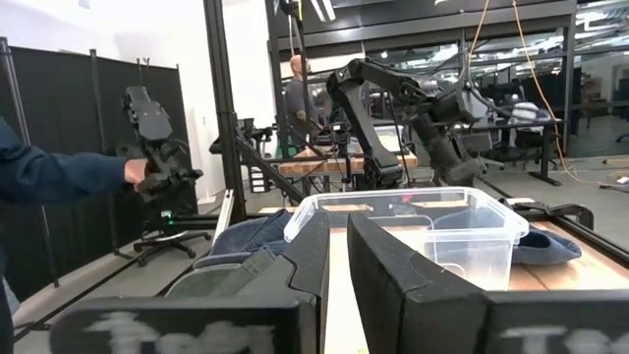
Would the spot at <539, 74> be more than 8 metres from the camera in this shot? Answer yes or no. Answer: no
